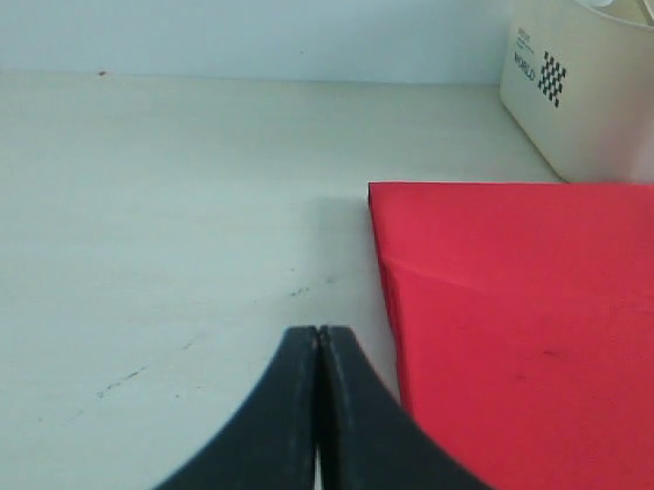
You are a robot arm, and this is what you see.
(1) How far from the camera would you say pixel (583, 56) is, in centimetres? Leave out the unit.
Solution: 43.6
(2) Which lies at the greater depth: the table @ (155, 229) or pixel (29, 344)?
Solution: table @ (155, 229)
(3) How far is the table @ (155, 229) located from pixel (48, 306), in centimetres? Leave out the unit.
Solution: 9.2
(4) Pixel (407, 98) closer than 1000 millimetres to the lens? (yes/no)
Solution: yes
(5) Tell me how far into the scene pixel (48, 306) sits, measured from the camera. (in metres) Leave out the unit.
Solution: 0.357
